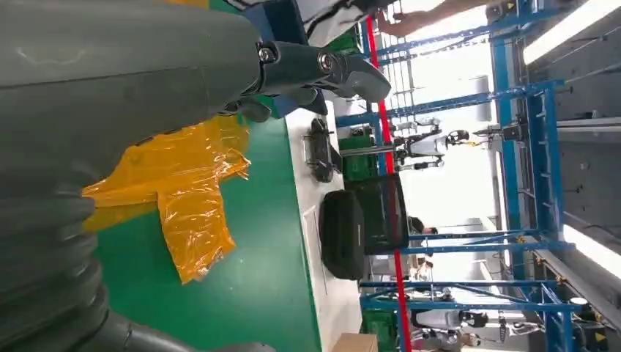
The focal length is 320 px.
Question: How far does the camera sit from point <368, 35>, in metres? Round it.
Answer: about 2.2 metres

